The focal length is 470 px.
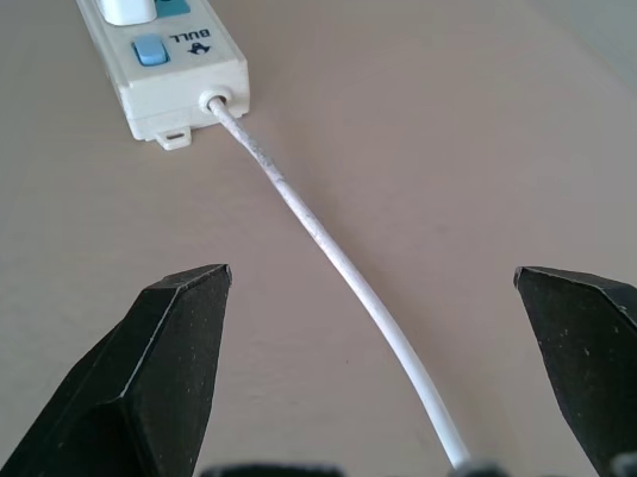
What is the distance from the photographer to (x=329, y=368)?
0.191 m

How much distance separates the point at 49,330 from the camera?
184 millimetres

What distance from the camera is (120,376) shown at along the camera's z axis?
0.062 m

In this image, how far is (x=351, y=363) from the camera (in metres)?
0.193

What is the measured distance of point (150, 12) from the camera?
23.1cm

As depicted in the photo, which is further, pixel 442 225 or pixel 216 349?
pixel 442 225

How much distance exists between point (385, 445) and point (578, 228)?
0.166 metres

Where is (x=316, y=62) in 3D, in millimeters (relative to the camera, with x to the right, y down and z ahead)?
(-1, -113, 300)

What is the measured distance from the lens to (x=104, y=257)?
204mm

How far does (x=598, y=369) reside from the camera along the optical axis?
74mm

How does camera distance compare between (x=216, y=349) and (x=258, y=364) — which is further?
(x=258, y=364)

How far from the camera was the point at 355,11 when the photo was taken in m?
0.343

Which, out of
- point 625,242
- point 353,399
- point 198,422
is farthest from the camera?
point 625,242

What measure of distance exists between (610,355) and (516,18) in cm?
38.9

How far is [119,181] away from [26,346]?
0.084 metres

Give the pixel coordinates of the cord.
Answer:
(344,268)

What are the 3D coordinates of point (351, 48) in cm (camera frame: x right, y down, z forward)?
(2.3, -12.9, 31.6)

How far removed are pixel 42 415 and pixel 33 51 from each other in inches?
10.67
